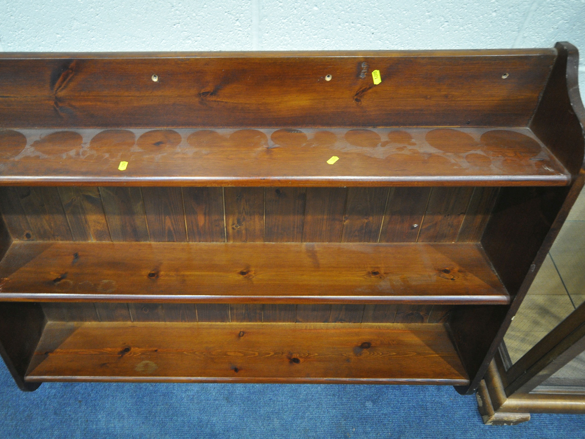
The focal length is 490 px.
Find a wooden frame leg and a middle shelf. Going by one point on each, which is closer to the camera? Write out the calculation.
Wooden frame leg: at (492, 413), depth ≈ 108.1 cm
Middle shelf: at (243, 272), depth ≈ 96.4 cm
Depths: 96.4 < 108.1
Closer: middle shelf
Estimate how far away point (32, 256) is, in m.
1.001
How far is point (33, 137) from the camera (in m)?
0.843
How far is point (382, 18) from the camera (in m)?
0.788
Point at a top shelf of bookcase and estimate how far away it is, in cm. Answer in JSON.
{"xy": [257, 117], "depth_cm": 84.3}
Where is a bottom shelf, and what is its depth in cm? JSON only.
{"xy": [247, 351], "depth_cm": 113.4}
